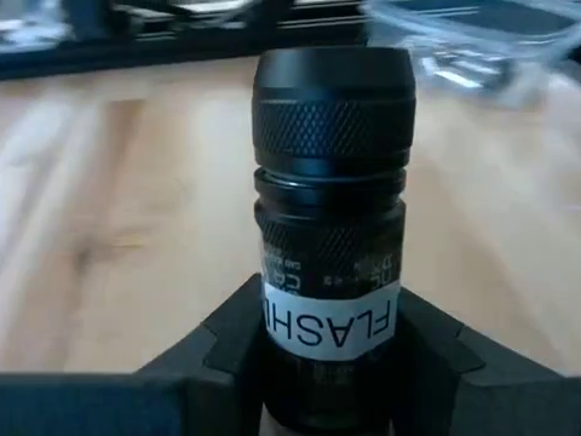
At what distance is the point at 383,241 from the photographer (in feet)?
0.22

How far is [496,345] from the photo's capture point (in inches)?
2.61

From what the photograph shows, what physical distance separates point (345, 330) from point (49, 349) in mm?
134

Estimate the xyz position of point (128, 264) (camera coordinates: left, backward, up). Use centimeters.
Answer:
(7.5, -17.8, -2.1)

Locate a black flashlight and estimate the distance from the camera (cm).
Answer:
(334, 207), 6.3 cm

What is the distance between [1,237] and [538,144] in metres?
0.30

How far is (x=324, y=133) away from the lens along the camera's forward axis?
0.195ft

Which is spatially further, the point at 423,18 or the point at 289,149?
the point at 423,18

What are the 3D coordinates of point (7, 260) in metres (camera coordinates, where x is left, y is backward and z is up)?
(0.136, -0.183, -0.021)

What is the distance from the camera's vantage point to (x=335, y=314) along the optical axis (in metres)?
0.07

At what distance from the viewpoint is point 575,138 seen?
23.9 centimetres

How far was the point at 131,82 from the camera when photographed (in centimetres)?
32.2

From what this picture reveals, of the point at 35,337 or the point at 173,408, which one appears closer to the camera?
the point at 173,408

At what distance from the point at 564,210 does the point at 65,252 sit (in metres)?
0.24

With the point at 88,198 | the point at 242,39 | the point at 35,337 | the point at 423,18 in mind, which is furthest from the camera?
the point at 242,39

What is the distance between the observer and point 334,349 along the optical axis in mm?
69

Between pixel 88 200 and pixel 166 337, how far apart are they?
10.5 centimetres

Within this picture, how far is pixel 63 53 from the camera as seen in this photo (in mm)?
331
